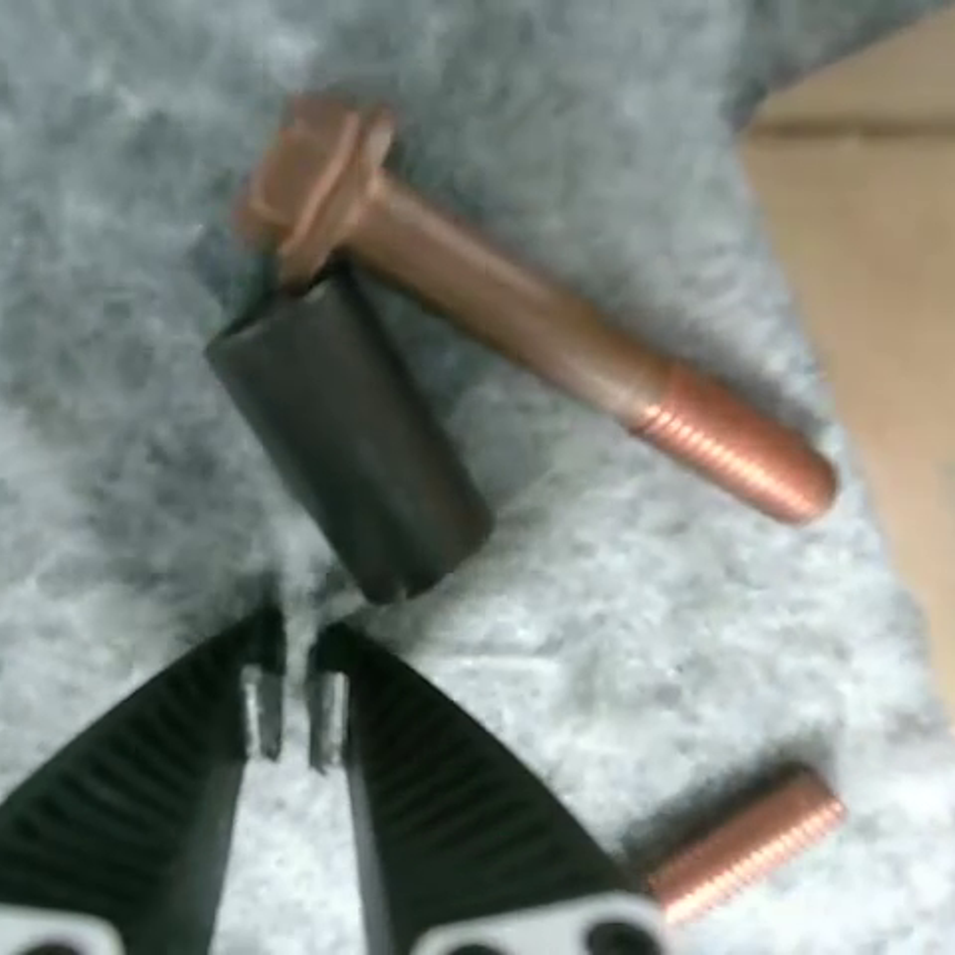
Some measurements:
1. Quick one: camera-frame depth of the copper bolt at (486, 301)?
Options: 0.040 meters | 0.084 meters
0.084 meters
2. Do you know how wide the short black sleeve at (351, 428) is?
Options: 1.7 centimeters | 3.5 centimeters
1.7 centimeters
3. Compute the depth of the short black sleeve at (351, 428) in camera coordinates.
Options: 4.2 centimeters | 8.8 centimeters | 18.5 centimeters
8.8 centimeters
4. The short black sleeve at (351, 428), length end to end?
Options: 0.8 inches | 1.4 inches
1.4 inches
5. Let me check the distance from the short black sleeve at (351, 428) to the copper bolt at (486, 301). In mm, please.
18 millimeters
